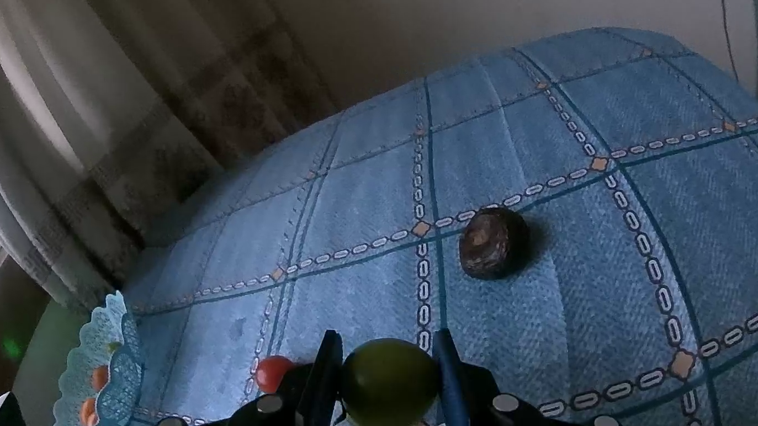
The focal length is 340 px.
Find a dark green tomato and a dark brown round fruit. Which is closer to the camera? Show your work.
Dark green tomato: at (388, 380), depth ≈ 9.9 cm
Dark brown round fruit: at (493, 245), depth ≈ 16.6 cm
Depths: 9.9 < 16.6
Answer: dark green tomato
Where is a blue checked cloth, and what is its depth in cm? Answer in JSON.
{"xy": [671, 305], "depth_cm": 11.4}
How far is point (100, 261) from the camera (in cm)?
38.8
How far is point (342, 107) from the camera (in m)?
1.102
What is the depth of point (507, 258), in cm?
16.2
